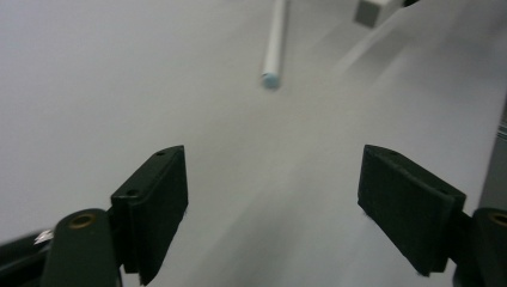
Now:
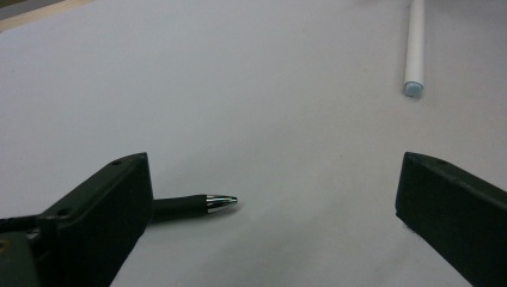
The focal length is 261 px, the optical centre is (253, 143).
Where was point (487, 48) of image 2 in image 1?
[338, 31]
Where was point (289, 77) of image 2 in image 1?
[151, 86]
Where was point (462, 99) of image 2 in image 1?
[315, 84]
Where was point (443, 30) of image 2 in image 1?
[302, 18]
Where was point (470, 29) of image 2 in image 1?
[325, 15]
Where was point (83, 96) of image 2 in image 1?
out of view
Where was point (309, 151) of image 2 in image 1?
hidden
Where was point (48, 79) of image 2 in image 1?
out of view
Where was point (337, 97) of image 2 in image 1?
[198, 100]
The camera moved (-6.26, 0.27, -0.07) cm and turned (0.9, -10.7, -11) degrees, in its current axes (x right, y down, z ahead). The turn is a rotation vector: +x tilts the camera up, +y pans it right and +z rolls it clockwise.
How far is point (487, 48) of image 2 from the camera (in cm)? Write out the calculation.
In image 1: (338, 31)
Lens distortion: small
Without the rotation = (338, 31) rotated by (-0.9, 10.7, 11) degrees = (417, 50)
Disparity in x = 417 - 487 = -70 px
Pixels from centre = 417 - 253 = 164 px
Depth = (focal length × move right - pixels from centre × move ahead) / disparity = (261 × (-6.26) - 164 × (-0.07)) / (-70) = (-1633.86 - (-11.48)) / (-70) = -1622.38 / (-70) = 23.2 cm
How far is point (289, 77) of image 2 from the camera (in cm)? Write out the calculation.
In image 1: (151, 86)
Lens distortion: small
Without the rotation = (151, 86) rotated by (-0.9, 10.7, 11) degrees = (215, 80)
Disparity in x = 215 - 289 = -74 px
Pixels from centre = 215 - 253 = -38 px
Depth = (focal length × move right - pixels from centre × move ahead) / disparity = (261 × (-6.26) - (-38) × (-0.07)) / (-74) = (-1633.86 - 2.66) / (-74) = -1636.52 / (-74) = 22.1 cm
